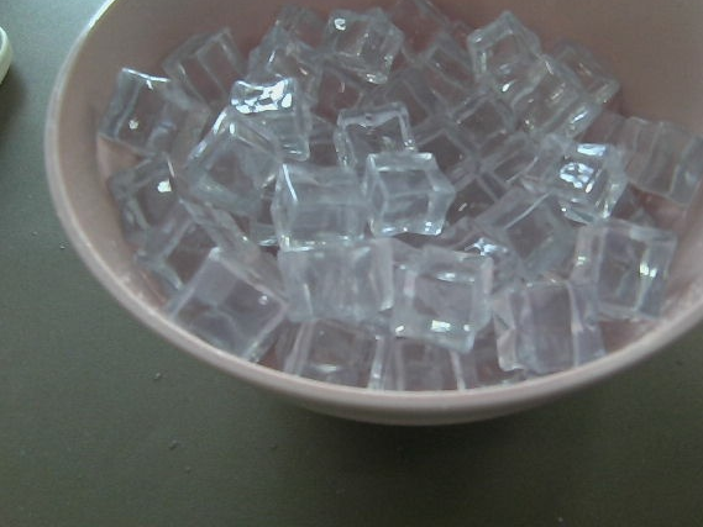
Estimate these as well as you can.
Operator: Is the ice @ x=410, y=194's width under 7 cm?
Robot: yes
